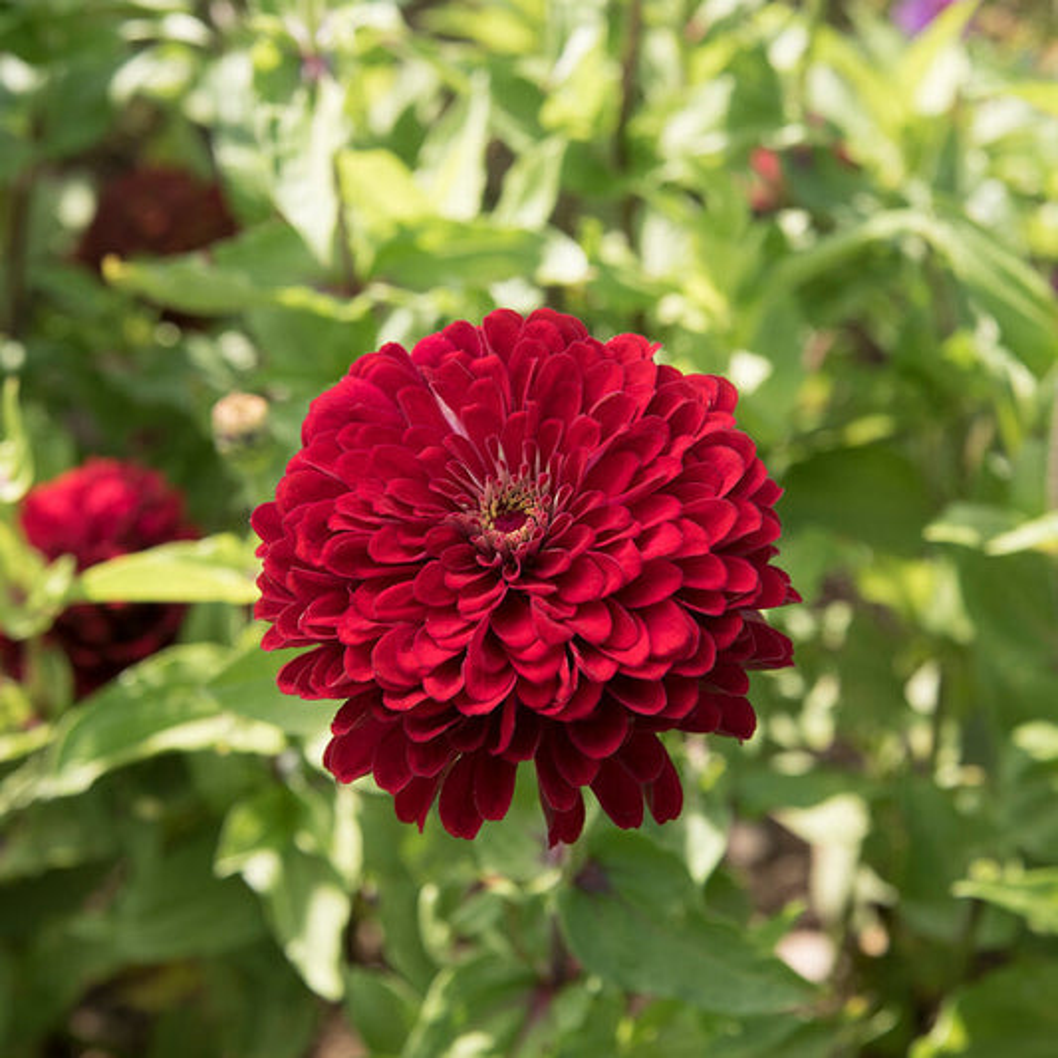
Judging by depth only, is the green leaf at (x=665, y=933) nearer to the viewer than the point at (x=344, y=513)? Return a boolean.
False
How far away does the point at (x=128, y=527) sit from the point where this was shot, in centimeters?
Close to 50.5 centimeters.
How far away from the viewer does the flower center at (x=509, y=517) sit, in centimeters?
Around 34.9 centimeters.
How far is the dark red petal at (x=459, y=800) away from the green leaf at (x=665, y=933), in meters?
Around 0.108 meters, point to point.
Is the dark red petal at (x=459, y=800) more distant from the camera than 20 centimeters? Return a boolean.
True
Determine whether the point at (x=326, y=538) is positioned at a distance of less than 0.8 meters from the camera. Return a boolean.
True
